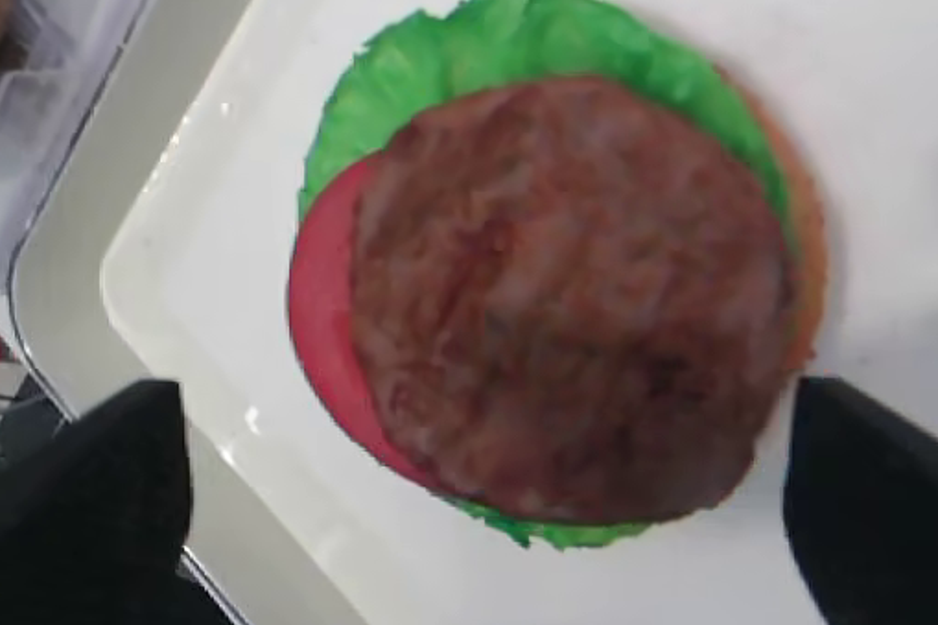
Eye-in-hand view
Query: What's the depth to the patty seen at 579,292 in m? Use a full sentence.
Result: By my estimate, the patty seen at 579,292 is 0.146 m from the camera.
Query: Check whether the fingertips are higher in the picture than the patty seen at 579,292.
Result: No.
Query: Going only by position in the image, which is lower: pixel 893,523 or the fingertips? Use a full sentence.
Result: In the image, pixel 893,523 appears lower than the fingertips.
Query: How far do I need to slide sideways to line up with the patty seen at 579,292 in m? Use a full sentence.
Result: The sideways correction needed to align the end effector with the patty seen at 579,292 is 0.015 m to the right.
